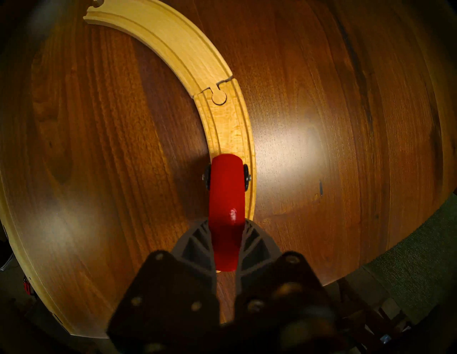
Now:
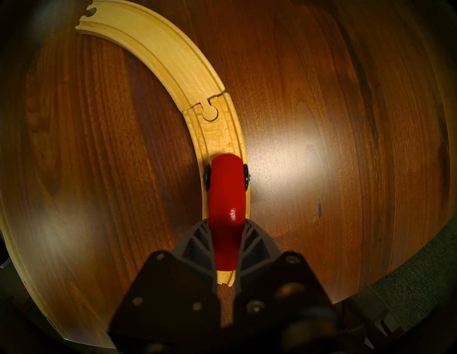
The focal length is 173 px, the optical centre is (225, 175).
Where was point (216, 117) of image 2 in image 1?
[224, 101]
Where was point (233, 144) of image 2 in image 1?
[241, 127]
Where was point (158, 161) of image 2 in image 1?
[170, 145]
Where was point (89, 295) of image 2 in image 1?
[99, 284]
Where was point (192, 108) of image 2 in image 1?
[202, 92]
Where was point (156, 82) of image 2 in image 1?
[166, 69]
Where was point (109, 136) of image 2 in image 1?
[120, 121]
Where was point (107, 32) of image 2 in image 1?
[117, 21]
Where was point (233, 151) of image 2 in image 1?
[241, 134]
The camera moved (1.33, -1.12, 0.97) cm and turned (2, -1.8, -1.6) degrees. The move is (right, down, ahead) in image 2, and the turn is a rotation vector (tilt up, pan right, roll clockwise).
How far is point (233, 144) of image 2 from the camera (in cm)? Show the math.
In image 1: (241, 127)
Lens distortion: small
With the camera's turn undone = (241, 127) rotated by (-2, 1.8, 1.6) degrees = (248, 134)
Parallax in x = 248 - 233 = 15 px
Pixels from centre = 248 - 225 = 23 px
Depth = (focal length * move right - pixels from centre * move ahead) / parallax = (173 * 1.33 - 23 * 0.97) / 15 = (230.09 - 22.31) / 15 = 207.78 / 15 = 13.9 cm
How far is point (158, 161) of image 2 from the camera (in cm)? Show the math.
In image 1: (170, 145)
Lens distortion: small
With the camera's turn undone = (170, 145) rotated by (-2, 1.8, 1.6) degrees = (177, 150)
Parallax in x = 177 - 158 = 19 px
Pixels from centre = 177 - 225 = -48 px
Depth = (focal length * move right - pixels from centre * move ahead) / parallax = (173 * 1.33 - (-48) * 0.97) / 19 = (230.09 - (-46.56)) / 19 = 276.65 / 19 = 14.6 cm
